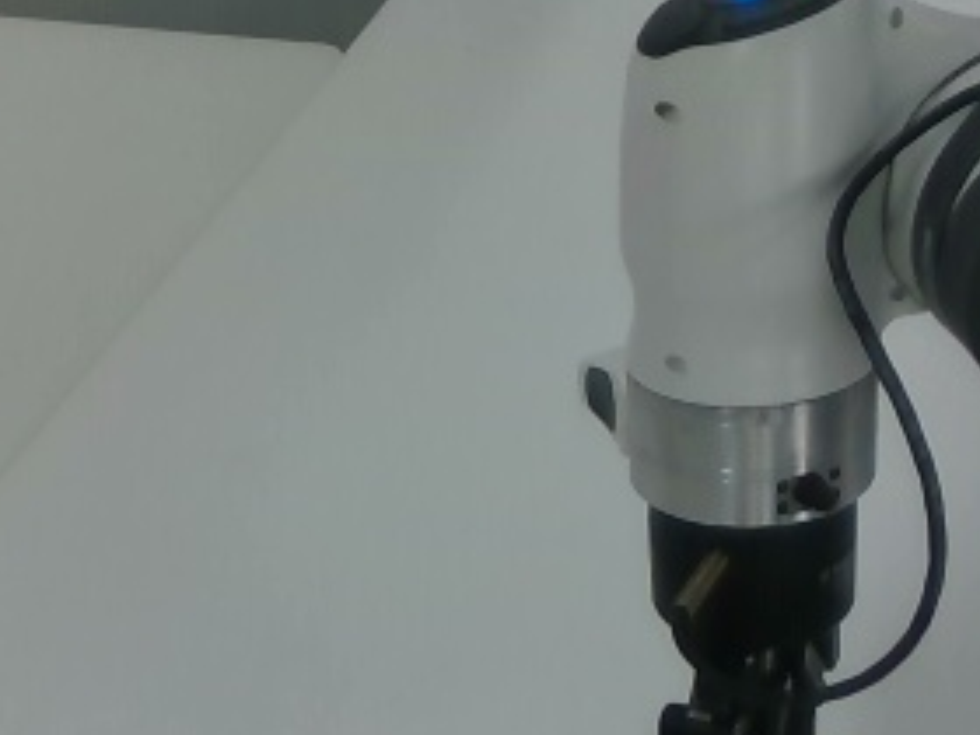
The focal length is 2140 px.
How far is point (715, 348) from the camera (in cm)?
71.0
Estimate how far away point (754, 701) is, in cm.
78.0
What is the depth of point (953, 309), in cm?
67.0
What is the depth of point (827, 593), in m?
0.763
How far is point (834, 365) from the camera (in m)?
0.713
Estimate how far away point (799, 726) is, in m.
0.871
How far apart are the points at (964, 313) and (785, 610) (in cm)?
14.3
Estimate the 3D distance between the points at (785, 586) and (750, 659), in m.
0.032
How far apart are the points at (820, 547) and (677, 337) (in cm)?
9.7
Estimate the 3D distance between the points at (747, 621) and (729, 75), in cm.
20.1
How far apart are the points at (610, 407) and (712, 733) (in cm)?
12.9
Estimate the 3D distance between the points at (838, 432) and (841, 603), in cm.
7.8
